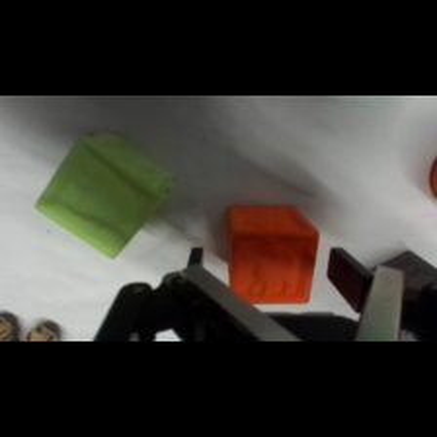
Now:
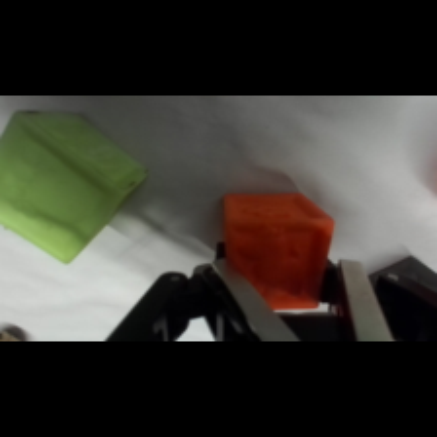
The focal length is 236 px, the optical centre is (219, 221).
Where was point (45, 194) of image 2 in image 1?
[99, 200]
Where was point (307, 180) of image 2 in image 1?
[312, 185]
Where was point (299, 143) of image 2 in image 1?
[304, 153]
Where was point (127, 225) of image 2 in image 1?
[155, 227]
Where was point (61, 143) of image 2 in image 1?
[113, 159]
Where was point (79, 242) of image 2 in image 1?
[121, 241]
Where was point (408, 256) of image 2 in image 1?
[406, 250]
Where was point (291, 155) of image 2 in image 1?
[298, 163]
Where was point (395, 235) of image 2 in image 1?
[392, 231]
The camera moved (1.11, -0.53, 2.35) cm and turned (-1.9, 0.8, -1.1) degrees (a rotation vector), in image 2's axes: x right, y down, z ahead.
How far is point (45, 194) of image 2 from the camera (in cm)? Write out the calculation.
Match in image 1: (99, 200)
Lens distortion: small
Corrected for the turn = (99, 200) rotated by (1.9, -0.8, 1.1) degrees = (95, 190)
Disparity in x = 95 - 45 = 50 px
Pixels from centre = 95 - 219 = -124 px
Depth = (focal length * move right - pixels from centre * move ahead) / disparity = (236 * 1.11 - (-124) * 2.35) / 50 = (261.96 - (-291.4)) / 50 = 553.36 / 50 = 11.1 cm
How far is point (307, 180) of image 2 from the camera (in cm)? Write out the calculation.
Match in image 1: (312, 185)
Lens distortion: small
Corrected for the turn = (312, 185) rotated by (1.9, -0.8, 1.1) degrees = (309, 179)
Disparity in x = 309 - 307 = 2 px, too small to triangulate
Depth by eye ~ 16.1 cm
